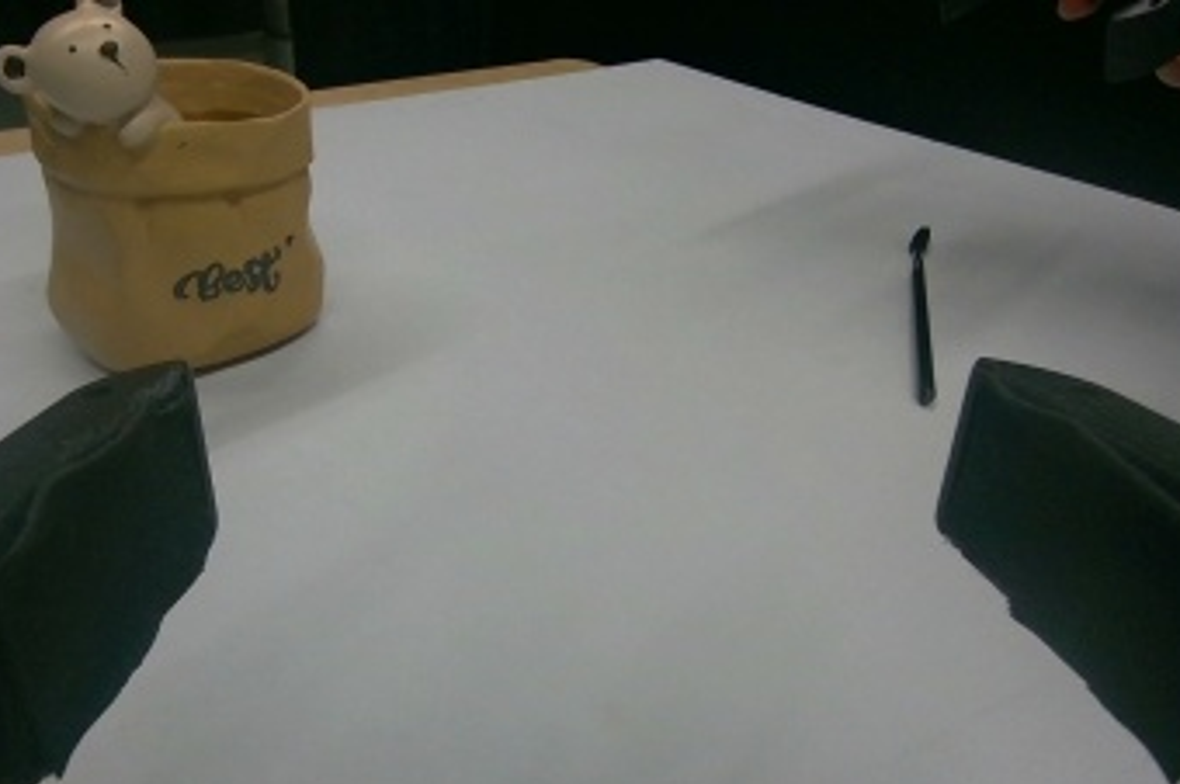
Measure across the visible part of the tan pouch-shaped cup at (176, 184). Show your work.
Actual size ≈ 9.9 cm
Opposite edges: (163, 60), (197, 364)
Size in the image = √((197 - 163)² + (364 - 60)²) = 306 px
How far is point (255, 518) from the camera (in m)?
0.192
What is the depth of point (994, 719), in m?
0.167
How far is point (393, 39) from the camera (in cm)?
206.3
